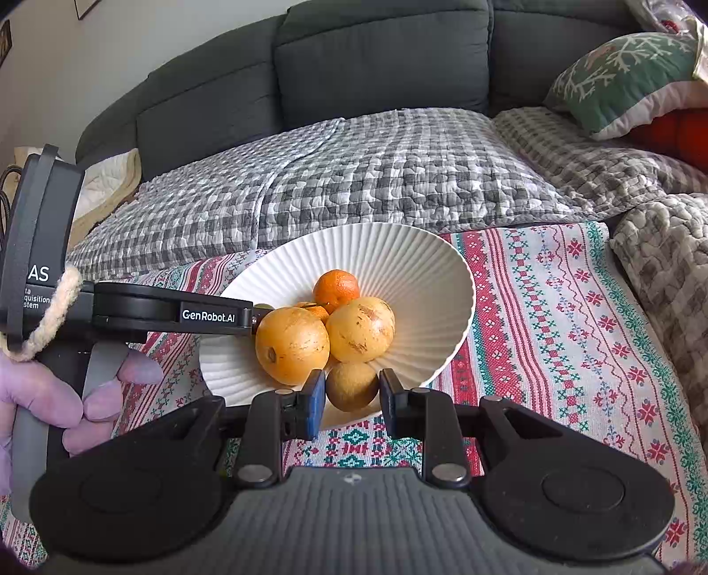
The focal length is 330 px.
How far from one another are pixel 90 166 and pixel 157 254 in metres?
1.038

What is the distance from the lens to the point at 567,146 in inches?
14.10

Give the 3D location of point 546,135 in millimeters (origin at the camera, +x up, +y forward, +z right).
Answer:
(274, 425, 322)

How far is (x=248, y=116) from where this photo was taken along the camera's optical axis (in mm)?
798

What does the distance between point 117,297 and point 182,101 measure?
105.1 cm

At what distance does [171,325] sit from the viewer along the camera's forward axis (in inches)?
5.26

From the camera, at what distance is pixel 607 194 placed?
0.820 feet

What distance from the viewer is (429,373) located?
0.561 feet

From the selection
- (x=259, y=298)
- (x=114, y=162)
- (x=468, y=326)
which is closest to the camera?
(x=468, y=326)

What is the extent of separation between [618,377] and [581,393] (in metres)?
0.032

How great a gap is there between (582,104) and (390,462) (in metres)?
0.485

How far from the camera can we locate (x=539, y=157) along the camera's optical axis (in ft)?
1.333

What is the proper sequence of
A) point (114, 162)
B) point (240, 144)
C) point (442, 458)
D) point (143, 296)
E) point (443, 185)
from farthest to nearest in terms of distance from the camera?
point (114, 162) > point (240, 144) > point (443, 185) > point (143, 296) > point (442, 458)

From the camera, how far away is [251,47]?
28.94 inches

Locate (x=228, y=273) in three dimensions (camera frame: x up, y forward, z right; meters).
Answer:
(0.032, 0.363, -0.143)

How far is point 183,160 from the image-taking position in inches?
34.68

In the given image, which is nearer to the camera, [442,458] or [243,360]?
[442,458]

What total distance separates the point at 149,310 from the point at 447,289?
18.7 centimetres

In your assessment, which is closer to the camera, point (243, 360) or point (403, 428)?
point (403, 428)

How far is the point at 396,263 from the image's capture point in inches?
10.96

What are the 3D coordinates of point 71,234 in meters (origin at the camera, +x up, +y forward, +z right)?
(0.206, 0.733, -0.873)

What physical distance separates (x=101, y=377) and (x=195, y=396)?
117 millimetres

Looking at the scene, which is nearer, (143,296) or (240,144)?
(143,296)
